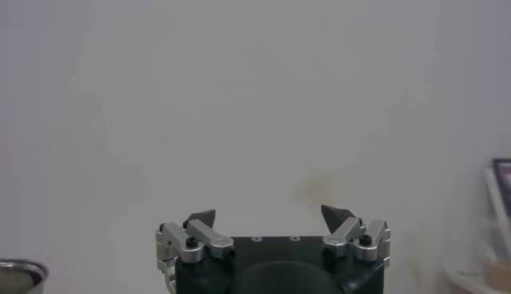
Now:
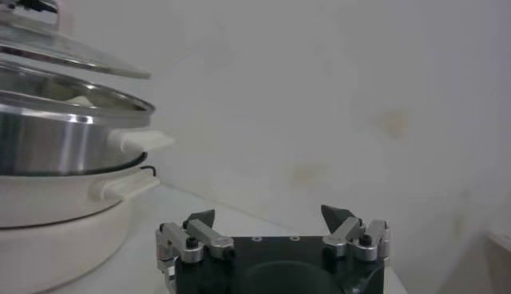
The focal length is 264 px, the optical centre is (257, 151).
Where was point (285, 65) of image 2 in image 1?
[200, 167]
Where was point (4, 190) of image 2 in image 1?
out of view
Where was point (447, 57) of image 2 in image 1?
[341, 123]
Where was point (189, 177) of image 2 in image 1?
out of view
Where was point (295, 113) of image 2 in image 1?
[223, 211]
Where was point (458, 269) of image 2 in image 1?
out of view
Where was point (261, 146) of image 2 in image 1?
hidden
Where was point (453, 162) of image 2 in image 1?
[385, 213]
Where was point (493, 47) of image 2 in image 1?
[374, 105]
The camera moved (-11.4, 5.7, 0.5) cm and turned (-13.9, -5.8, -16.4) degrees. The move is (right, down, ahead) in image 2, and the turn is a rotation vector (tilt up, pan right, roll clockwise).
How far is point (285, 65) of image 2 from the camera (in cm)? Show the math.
Match in image 1: (200, 167)
Lens distortion: small
Without the rotation = (200, 167) rotated by (13.9, 5.8, 16.4) degrees = (233, 90)
Shift in x = 233 - 285 = -52 px
Pixels from centre = 233 - 257 = -24 px
Depth = (focal length * move right - pixels from centre * move ahead) / shift = (264 * (-11.4) - (-24) * 0.5) / (-52) = (-3009.6 - (-12)) / (-52) = -2997.6 / (-52) = 57.6 cm
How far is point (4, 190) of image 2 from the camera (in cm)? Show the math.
Match in image 1: out of view, so can't triangulate
Depth by eye ≈ 23.3 cm
